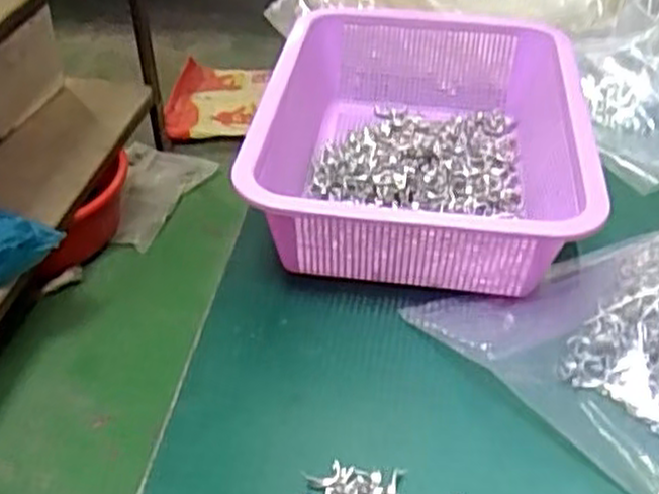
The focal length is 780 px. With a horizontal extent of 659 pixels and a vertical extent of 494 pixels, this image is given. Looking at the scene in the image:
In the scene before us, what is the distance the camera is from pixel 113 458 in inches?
50.12

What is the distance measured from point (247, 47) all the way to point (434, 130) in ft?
5.750

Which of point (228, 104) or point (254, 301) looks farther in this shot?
point (228, 104)

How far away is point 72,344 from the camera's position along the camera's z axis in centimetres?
149.2

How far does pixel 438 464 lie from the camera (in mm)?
400

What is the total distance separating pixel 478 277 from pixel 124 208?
1354mm

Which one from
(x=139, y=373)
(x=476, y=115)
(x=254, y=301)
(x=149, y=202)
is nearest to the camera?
(x=254, y=301)

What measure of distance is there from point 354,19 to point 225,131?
1.364 meters

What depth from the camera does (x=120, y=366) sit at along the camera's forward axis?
1.436 metres

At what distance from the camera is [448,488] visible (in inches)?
15.32

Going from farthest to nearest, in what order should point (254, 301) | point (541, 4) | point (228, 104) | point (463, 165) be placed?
point (228, 104) > point (541, 4) > point (463, 165) > point (254, 301)

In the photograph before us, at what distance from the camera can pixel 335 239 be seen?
1.714ft

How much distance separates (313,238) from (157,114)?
4.876 feet

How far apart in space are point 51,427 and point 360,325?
3.308ft

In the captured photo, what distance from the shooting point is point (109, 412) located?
1.354 meters

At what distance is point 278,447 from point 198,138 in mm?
1655

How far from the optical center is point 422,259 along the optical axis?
516 millimetres

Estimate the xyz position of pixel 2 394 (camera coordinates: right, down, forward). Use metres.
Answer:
(-0.595, 0.268, 1.391)

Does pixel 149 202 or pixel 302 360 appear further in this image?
pixel 149 202

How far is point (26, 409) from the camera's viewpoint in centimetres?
135.1

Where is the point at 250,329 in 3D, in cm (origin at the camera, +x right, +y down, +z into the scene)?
(-5.0, 5.2, 48.4)

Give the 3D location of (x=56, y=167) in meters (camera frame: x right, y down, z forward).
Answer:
(-0.546, -0.159, 1.554)

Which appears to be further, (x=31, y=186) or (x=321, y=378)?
(x=31, y=186)
